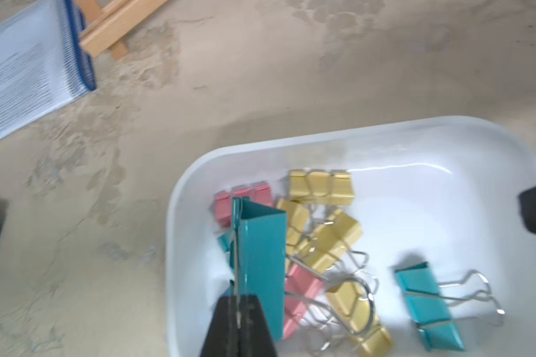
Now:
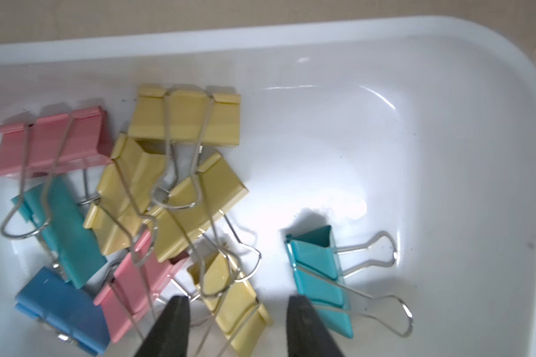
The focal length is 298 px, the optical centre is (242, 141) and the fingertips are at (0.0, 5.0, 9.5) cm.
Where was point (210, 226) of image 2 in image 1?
[339, 258]
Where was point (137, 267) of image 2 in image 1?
[293, 281]
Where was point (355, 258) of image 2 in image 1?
[455, 291]
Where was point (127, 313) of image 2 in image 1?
[287, 315]
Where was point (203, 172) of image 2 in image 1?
[331, 220]
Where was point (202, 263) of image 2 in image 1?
[336, 287]
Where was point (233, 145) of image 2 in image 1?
[350, 200]
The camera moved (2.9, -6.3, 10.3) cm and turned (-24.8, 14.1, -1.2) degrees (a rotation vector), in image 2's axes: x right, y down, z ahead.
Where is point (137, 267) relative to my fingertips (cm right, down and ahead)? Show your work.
Match in image 1: (293, 281)
Lens distortion: small
With the camera's turn undone = (293, 281) rotated by (24.8, -14.1, 1.2) degrees = (215, 142)
Disparity in y = 142 − 267 = -125 px
Pixels from centre = 142 − 141 = 1 px
Depth = (focal length × move down − pixels from centre × move ahead) ÷ disparity = (298 × (-6.3) − 1 × 10.3) ÷ (-125) = (-1877.4 − 10.3) ÷ (-125) = -1887.7 ÷ (-125) = 15.1 cm
Right of the camera ≈ -5.3 cm
Down from the camera ≈ 6.0 cm
Offset = (right, down, depth) − fingertips = (-5.3, 6.0, 15.1) − (0.0, 5.0, 9.5) = (-5.3, 1.0, 5.6) cm
Between the fingers? no
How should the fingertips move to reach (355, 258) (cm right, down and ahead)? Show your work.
Match in image 1: (455, 291)
Lens distortion: small
With the camera's turn undone = (455, 291) rotated by (24.8, -14.1, 1.2) degrees = (343, 145)
Disparity in y = 145 − 258 = -113 px
Pixels from centre = 145 − 141 = 4 px
Depth = (focal length × move down − pixels from centre × move ahead) ÷ disparity = (298 × (-6.3) − 4 × 10.3) ÷ (-113) = (-1877.4 − 41.2) ÷ (-113) = -1918.6 ÷ (-113) = 17.0 cm
Right of the camera ≈ 6.5 cm
Down from the camera ≈ 6.3 cm
Offset = (right, down, depth) − fingertips = (6.5, 6.3, 17.0) − (0.0, 5.0, 9.5) = (6.5, 1.3, 7.5) cm
Between the fingers? no
